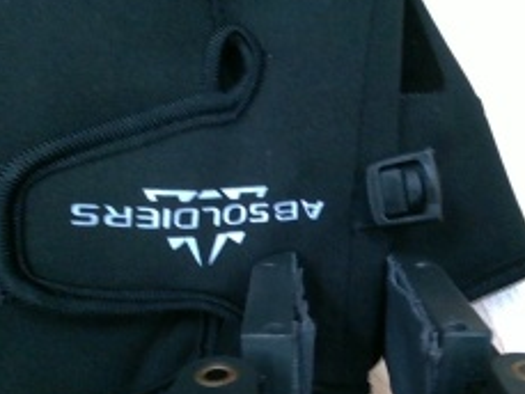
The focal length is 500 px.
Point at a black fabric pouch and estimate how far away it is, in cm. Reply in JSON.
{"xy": [170, 131], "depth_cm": 9.0}
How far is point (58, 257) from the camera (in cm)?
8.9
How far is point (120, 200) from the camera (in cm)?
9.2
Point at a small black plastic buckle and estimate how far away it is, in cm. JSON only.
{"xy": [402, 175], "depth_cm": 8.8}
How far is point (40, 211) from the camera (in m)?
0.089
